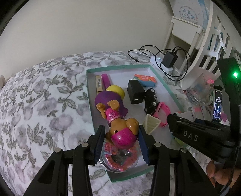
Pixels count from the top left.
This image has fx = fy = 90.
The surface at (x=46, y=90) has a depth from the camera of 23 centimeters.
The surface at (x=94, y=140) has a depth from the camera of 8 centimeters.
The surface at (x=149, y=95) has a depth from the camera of 22 centimeters.
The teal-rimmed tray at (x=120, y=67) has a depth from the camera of 29 centimeters.
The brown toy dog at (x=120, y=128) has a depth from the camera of 10 centimeters.
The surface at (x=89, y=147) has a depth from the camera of 7 centimeters.
